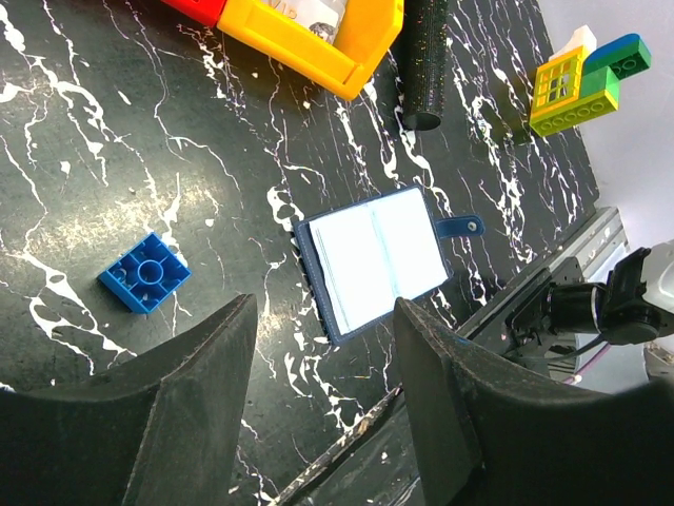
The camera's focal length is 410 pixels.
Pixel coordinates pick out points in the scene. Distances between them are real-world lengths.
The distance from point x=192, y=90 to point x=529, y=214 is 43.9 centimeters.
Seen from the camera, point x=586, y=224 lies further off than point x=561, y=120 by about 9.0 centimeters.
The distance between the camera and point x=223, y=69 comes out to 30.8 centimeters.
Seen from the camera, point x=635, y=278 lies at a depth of 42.6 centimeters.
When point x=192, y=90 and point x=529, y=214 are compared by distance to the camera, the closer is point x=192, y=90.
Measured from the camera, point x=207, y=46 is 30.3 centimeters away.
